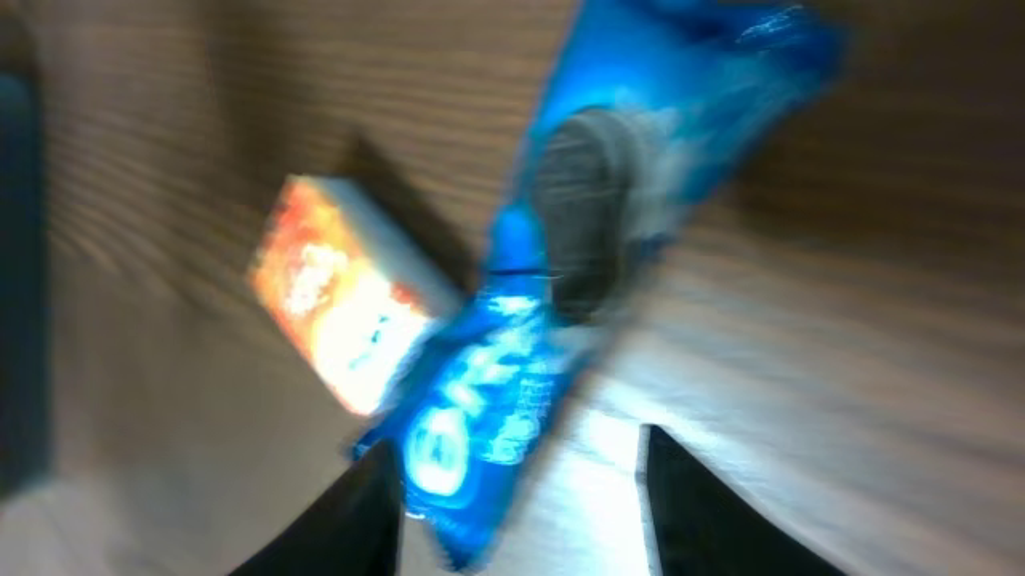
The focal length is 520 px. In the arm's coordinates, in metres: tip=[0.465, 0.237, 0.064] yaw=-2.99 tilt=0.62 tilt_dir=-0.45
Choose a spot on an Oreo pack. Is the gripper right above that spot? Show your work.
Oreo pack: at (482, 402)
Going straight down, the gripper lands at: (628, 385)
Gap right in the picture ≈ -0.029 m
Gap up in the picture ≈ -0.001 m
Picture right, in the arm's axes = (cos(yaw), sin(yaw)) = (cos(-2.99), sin(-2.99)) = (-0.989, -0.151)
Picture up, in the arm's axes = (-sin(yaw), cos(yaw)) = (0.151, -0.989)
Move = gap right · picture right + gap up · picture up = -0.029 · (-0.989, -0.151) + (-0.001) · (0.151, -0.989) = (0.029, 0.005) m
Goal = tip + move = (0.465, 0.237) + (0.029, 0.005) = (0.494, 0.242) m
Distance to move = √(0.029² + 0.005²) = 0.029 m
Lined up (within 0.02 m)? 0.029 ≥ 0.02, so no
